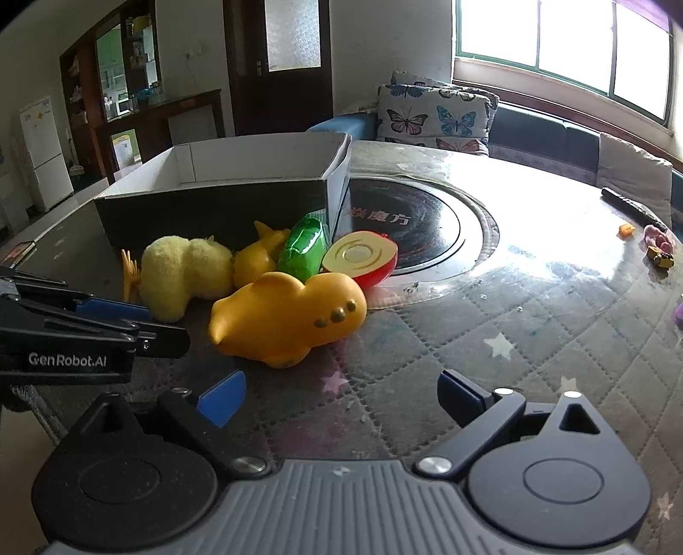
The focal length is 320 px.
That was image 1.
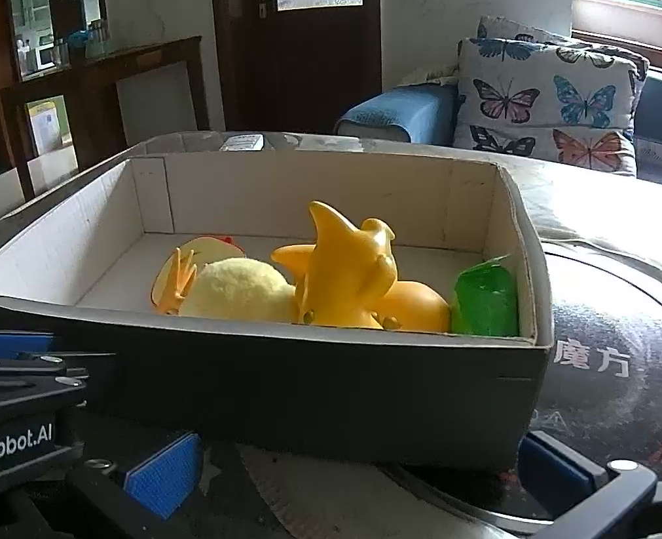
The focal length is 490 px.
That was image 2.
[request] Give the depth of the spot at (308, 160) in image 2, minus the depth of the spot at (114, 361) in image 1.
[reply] 8.9 in
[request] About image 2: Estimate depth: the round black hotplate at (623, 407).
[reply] About 8.1 in
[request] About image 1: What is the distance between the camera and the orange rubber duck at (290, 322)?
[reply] About 6.7 in
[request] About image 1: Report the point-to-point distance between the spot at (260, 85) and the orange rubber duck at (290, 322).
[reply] About 102.9 in
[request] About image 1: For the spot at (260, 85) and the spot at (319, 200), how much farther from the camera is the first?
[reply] About 71.4 in
